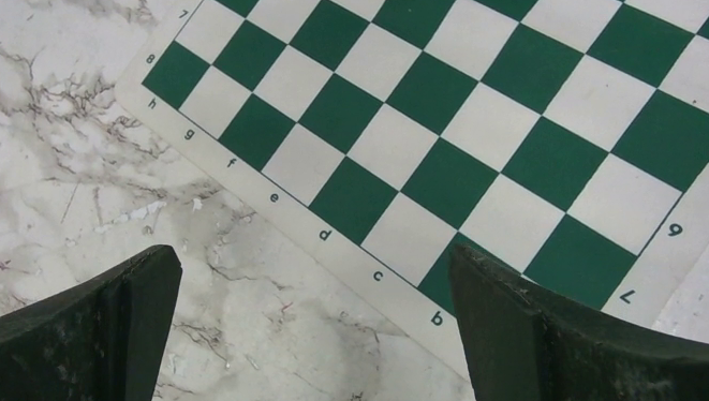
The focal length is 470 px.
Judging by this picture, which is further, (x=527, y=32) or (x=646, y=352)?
(x=527, y=32)

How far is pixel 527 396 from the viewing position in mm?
93

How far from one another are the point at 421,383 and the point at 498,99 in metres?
0.153

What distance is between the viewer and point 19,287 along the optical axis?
11.71 inches

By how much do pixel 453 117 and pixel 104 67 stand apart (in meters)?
0.241

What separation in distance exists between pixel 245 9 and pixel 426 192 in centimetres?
16.9

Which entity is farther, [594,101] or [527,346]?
[594,101]

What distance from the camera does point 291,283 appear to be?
25.9 centimetres

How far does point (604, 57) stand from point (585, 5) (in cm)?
3.1

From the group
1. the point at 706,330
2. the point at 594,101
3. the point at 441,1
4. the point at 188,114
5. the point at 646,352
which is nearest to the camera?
the point at 646,352

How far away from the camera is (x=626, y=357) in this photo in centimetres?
6.3

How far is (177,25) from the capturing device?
307mm

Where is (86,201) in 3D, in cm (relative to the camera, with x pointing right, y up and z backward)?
(-17.9, 0.0, -29.9)

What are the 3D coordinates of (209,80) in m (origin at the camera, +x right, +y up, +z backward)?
(-0.093, 0.077, -0.293)

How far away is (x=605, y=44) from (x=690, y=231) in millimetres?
101

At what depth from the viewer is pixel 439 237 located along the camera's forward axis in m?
0.246

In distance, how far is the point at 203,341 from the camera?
26.4 centimetres

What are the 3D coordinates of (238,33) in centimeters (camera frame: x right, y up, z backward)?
(-7.5, 10.8, -29.5)

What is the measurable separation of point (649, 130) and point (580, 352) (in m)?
0.203

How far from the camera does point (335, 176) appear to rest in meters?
0.264

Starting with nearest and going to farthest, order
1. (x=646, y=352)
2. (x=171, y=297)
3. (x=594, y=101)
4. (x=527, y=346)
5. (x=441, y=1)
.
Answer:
1. (x=646, y=352)
2. (x=527, y=346)
3. (x=171, y=297)
4. (x=594, y=101)
5. (x=441, y=1)

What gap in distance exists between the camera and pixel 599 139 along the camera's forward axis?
0.782ft

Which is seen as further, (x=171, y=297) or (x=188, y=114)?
(x=188, y=114)
